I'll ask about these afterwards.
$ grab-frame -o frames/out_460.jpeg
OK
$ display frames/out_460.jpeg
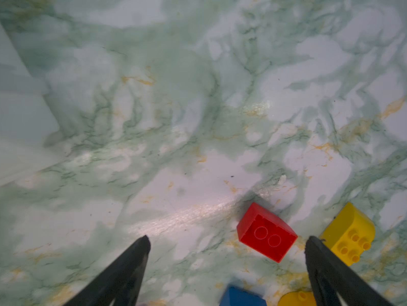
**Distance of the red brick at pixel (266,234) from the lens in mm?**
~152 millimeters

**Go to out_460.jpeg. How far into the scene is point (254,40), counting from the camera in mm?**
~140 millimeters

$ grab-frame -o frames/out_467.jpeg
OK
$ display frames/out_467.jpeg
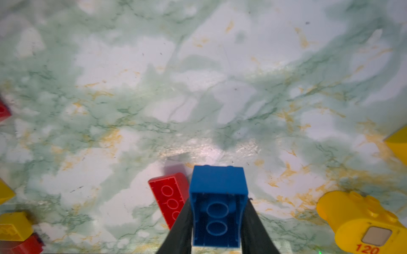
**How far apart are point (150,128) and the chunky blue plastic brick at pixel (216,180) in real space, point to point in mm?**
~106 millimeters

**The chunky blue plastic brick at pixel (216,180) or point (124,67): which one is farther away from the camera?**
point (124,67)

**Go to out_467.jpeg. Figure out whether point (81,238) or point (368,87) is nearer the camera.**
point (368,87)

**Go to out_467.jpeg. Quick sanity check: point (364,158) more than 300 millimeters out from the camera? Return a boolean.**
false

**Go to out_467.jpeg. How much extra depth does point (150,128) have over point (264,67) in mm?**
~30 millimeters

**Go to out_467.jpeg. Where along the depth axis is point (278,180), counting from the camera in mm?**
~152 millimeters

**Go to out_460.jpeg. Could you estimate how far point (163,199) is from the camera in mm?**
~175 millimeters

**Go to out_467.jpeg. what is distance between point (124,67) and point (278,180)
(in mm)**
~190 millimeters

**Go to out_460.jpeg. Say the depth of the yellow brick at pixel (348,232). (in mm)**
~154 millimeters

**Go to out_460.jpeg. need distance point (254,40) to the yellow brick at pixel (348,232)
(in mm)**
~192 millimeters

